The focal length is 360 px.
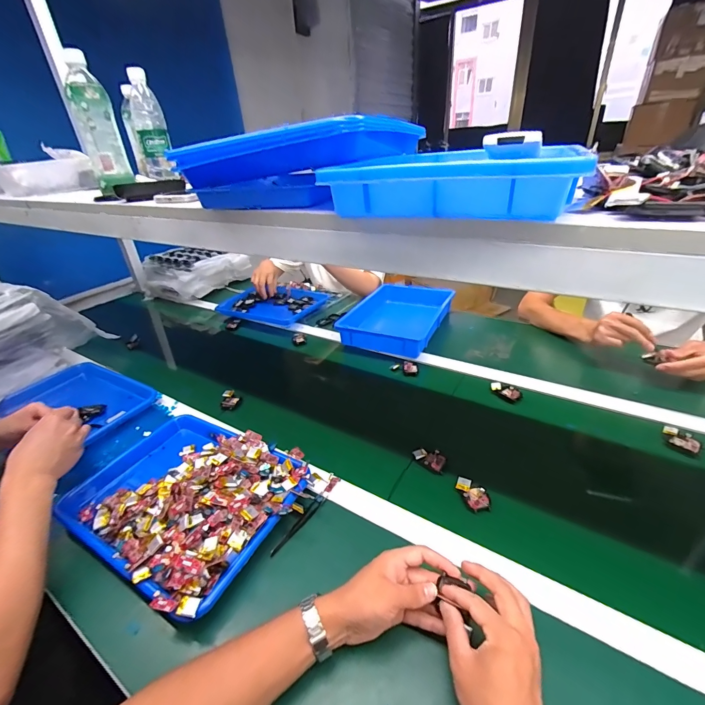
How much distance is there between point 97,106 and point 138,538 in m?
0.663

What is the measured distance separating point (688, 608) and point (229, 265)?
55.75 inches

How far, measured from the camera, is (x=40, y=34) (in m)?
0.956

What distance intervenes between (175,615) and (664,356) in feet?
3.031

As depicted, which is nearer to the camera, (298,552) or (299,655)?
(299,655)

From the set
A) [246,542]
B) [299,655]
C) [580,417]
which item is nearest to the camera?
[299,655]

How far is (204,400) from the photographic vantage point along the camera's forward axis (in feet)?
3.968

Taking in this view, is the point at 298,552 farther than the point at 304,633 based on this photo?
Yes

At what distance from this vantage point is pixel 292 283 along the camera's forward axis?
1313 millimetres

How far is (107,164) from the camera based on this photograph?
630 mm

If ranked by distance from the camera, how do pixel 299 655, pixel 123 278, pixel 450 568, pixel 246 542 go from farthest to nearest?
pixel 123 278, pixel 246 542, pixel 450 568, pixel 299 655

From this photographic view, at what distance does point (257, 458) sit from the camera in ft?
1.883

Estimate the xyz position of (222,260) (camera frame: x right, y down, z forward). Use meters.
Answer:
(-0.485, -0.342, 1.339)

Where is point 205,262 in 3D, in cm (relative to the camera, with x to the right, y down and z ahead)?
(-52.3, -32.1, 127.7)

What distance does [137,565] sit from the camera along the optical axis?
44.6cm

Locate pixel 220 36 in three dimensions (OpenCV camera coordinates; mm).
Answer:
(-735, -1764, 2007)

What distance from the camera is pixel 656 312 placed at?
36.64 inches

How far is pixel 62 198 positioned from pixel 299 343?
2.079 feet

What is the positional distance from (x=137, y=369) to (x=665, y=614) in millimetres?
1236

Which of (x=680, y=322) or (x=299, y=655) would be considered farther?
(x=680, y=322)

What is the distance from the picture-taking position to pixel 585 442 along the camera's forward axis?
101.6 cm

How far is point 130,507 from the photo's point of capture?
20.82 inches

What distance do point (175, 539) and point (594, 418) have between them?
2.416 ft
